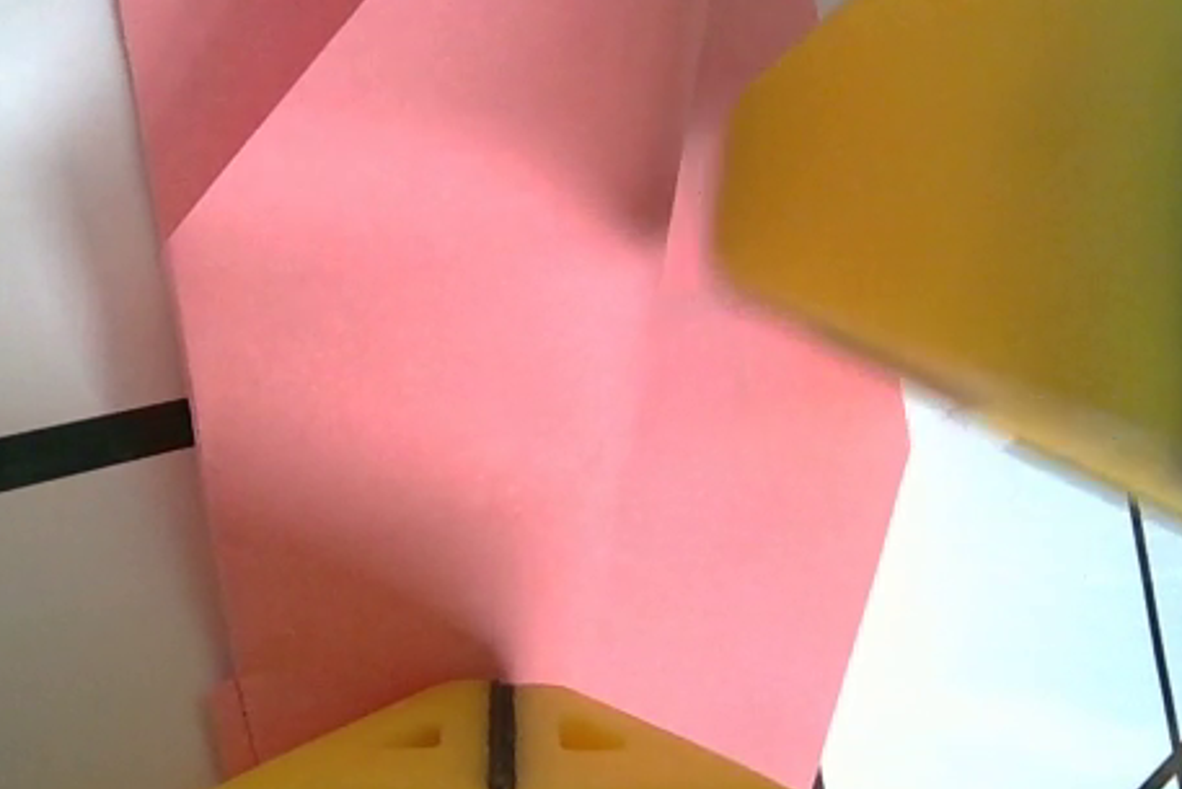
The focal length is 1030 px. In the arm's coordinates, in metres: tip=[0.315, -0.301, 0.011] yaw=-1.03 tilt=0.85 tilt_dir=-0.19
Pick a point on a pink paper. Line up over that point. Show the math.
Pink paper: at (505, 446)
Going straight down, the gripper lands at: (470, 726)
Gap right in the image ≈ -0.002 m
Gap up in the image ≈ 0.026 m
Image right, in the arm's axes = (cos(yaw), sin(yaw)) = (cos(-1.03), sin(-1.03)) = (0.515, -0.857)
Image up, in the arm's axes = (-sin(yaw), cos(yaw)) = (0.857, 0.515)
Move = gap right · image right + gap up · image up = -0.002 · (0.515, -0.857) + 0.026 · (0.857, 0.515) = (0.021, 0.015) m
New position = tip + move = (0.315, -0.301) + (0.021, 0.015) = (0.336, -0.286) m
Length of the move = √(0.021² + 0.015²) = 0.026 m
Lined up to begin with (within 0.02 m)? 0.026 ≥ 0.02, so no
